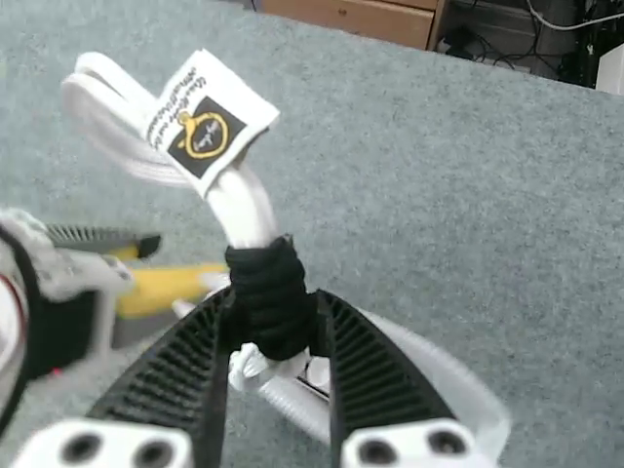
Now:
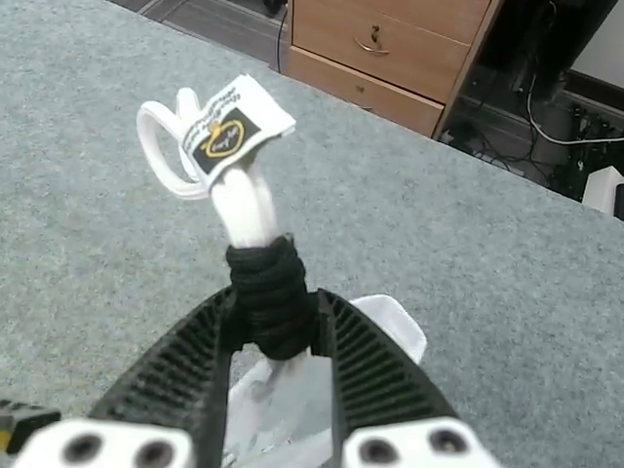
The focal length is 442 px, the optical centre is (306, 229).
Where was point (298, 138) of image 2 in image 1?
[275, 76]
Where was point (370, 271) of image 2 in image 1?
[369, 199]
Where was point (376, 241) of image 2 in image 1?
[372, 168]
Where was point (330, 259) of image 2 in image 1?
[326, 195]
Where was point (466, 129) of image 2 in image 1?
[462, 33]
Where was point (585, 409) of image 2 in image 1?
[606, 300]
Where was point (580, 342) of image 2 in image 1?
[596, 234]
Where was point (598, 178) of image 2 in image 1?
[610, 60]
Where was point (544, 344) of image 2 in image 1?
[558, 242]
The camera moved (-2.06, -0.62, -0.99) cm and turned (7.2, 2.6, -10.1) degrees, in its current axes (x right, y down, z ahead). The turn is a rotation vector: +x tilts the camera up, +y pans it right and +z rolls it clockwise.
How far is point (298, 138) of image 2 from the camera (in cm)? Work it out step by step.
Match in image 1: (275, 76)
Lens distortion: small
Without the rotation = (275, 76) rotated by (-7.2, -2.6, 10.1) degrees = (278, 131)
Shift in x = 278 - 298 = -20 px
Pixels from centre = 278 - 306 = -28 px
Depth = (focal length · move right - pixels from centre · move ahead) / shift = (442 · (-2.06) - (-28) · (-0.99)) / (-20) = (-910.52 - 27.72) / (-20) = -938.24 / (-20) = 46.9 cm
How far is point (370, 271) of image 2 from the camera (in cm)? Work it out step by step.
Match in image 1: (369, 199)
Lens distortion: small
Without the rotation = (369, 199) rotated by (-7.2, -2.6, 10.1) degrees = (348, 264)
Shift in x = 348 - 370 = -22 px
Pixels from centre = 348 - 306 = 42 px
Depth = (focal length · move right - pixels from centre · move ahead) / shift = (442 · (-2.06) - 42 · (-0.99)) / (-22) = (-910.52 - (-41.58)) / (-22) = -868.94 / (-22) = 39.5 cm
